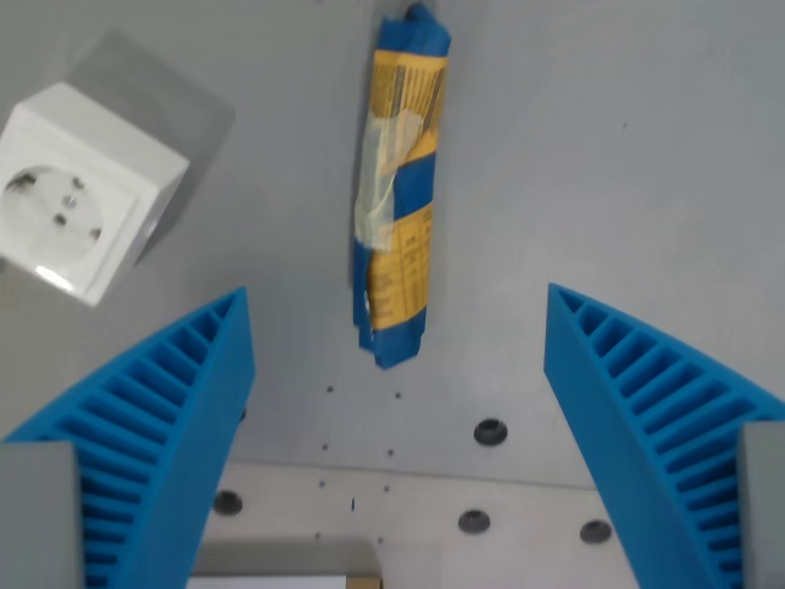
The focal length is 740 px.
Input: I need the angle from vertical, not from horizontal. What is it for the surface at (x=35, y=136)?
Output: 85°
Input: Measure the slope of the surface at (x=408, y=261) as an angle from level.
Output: 45°
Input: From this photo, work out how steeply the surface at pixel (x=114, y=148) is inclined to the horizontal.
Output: 89°
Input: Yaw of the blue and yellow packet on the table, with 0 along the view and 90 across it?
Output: 3°
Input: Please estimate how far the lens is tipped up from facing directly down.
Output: 24°
